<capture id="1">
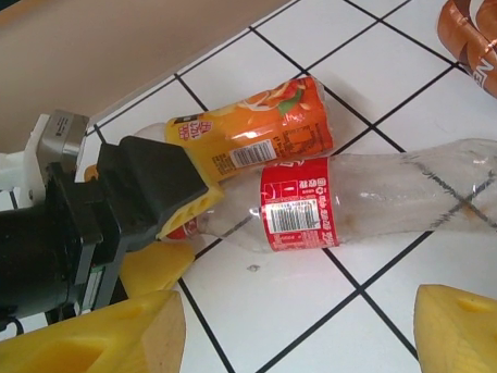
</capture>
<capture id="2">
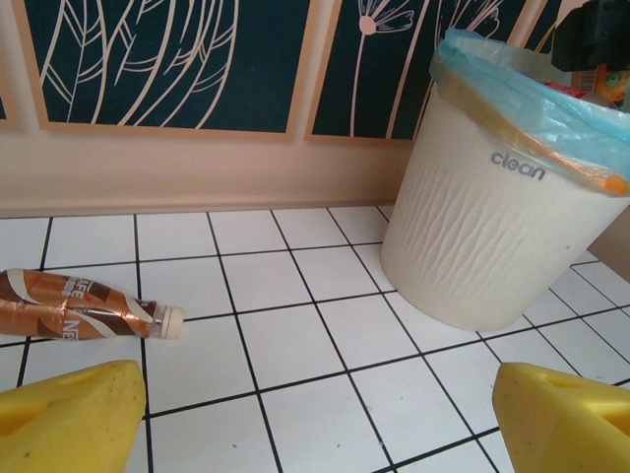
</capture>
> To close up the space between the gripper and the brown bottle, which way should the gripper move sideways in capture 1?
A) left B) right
B
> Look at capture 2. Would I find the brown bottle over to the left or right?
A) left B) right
A
